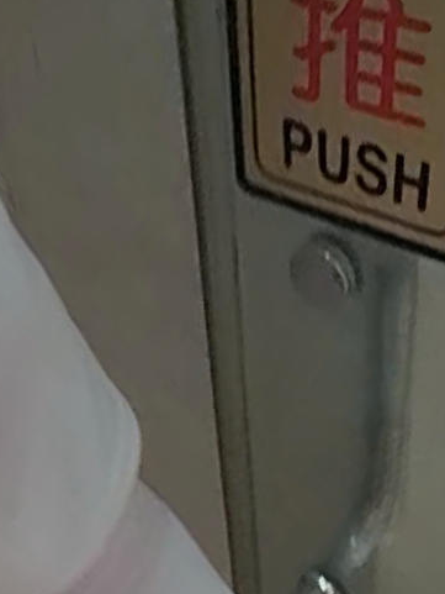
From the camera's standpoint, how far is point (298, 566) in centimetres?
52.3

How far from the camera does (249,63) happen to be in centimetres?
35.5

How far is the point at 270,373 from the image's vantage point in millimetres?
448

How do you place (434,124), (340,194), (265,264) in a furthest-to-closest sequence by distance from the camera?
(265,264) → (340,194) → (434,124)

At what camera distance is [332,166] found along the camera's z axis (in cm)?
35.5

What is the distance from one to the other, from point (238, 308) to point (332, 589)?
17.7cm

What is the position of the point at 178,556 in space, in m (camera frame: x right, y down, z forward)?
(-0.021, 0.120, 0.441)

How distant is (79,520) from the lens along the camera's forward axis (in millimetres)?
334

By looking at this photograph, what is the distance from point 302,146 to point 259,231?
54 mm

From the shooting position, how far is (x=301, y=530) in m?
0.51

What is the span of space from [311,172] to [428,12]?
0.08 m

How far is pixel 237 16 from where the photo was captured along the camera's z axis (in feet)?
1.15

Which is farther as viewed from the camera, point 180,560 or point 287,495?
point 287,495

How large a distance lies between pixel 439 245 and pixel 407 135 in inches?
1.65

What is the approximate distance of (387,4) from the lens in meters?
0.31

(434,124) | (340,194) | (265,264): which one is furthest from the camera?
(265,264)

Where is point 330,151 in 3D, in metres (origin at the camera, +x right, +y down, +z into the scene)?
(0.039, -0.051, 0.351)

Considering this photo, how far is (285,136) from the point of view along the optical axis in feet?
1.19

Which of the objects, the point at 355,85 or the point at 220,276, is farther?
the point at 220,276

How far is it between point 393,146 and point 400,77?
0.03m

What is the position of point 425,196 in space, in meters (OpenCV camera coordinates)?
(0.070, -0.034, 0.335)

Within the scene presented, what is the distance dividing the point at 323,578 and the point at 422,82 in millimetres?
298

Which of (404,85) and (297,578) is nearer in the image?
(404,85)
